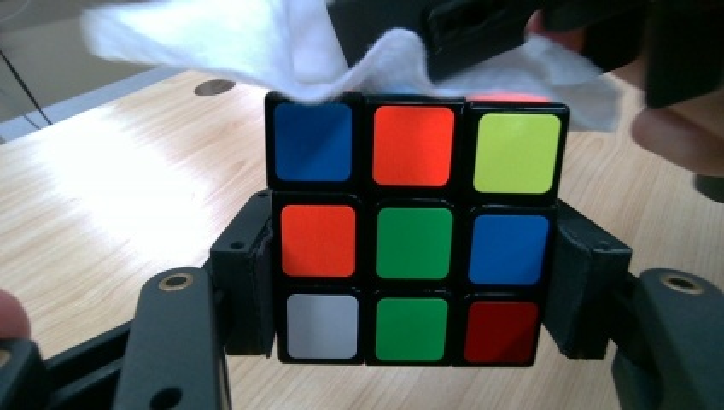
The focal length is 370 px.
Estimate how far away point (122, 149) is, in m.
0.35
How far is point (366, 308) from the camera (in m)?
0.09
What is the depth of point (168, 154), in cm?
33.0
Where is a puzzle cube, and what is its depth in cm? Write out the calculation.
Position in the image: (414, 231)
Endpoints: (272, 226), (552, 233)
Size in pixels = √((552 - 272)² + (233 - 226)²) = 280 px
Physical size ≈ 6.2 cm
Distance = focal length · physical size / size in pixels = 370 · 6.2 / 280 = 8.2 cm
